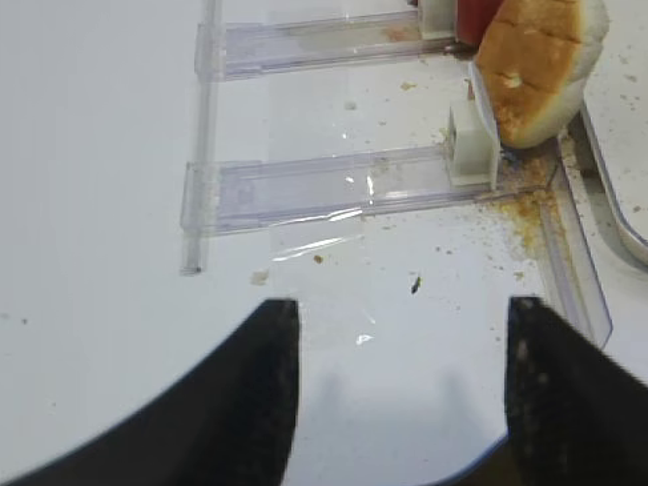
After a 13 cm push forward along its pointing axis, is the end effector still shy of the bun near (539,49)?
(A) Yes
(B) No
(A)
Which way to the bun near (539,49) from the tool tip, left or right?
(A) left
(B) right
(B)
